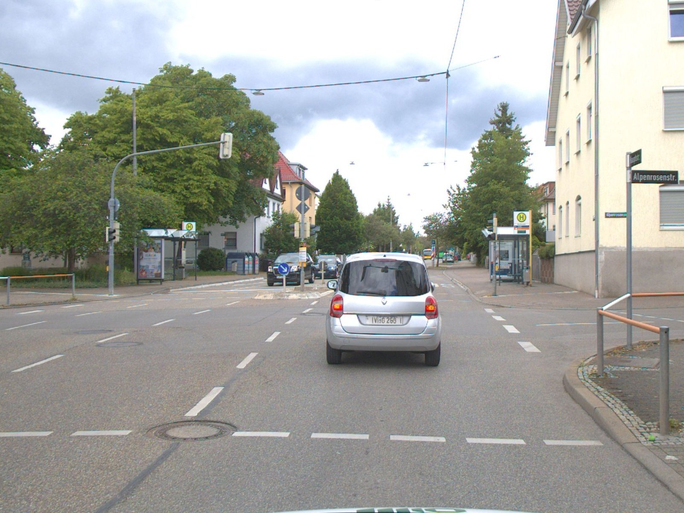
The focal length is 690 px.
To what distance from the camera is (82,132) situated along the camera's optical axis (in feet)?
150

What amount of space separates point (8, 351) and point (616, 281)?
18.6 meters

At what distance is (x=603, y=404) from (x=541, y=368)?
279 cm

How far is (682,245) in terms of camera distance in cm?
2277

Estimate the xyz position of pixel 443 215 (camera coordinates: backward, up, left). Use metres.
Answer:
(-73.13, 4.15, -10.81)

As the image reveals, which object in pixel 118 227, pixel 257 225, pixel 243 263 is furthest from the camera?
pixel 257 225

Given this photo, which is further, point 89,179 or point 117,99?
point 117,99

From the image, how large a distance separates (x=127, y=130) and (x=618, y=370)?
43.0 meters

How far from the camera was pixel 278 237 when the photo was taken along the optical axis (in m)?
63.8

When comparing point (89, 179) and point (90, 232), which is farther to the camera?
point (89, 179)

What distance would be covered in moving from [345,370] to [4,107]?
44.0 metres

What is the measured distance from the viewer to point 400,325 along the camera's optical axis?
9.18 m

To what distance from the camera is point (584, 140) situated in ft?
87.0

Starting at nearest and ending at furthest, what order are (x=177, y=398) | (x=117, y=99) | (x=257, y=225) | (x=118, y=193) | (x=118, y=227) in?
(x=177, y=398) → (x=118, y=227) → (x=118, y=193) → (x=117, y=99) → (x=257, y=225)

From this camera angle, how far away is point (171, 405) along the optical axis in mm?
7279

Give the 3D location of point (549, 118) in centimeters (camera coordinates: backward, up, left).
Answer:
(-3344, 648, -1018)

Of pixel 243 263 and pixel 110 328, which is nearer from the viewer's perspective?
pixel 110 328

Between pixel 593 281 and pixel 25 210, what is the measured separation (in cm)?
2577

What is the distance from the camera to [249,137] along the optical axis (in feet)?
184

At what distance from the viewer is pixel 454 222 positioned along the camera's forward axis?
72498mm

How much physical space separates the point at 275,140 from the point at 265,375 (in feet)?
153

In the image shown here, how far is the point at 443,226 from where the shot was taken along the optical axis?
72026 mm

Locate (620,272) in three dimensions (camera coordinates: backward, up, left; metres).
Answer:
(-22.82, -0.53, -9.38)
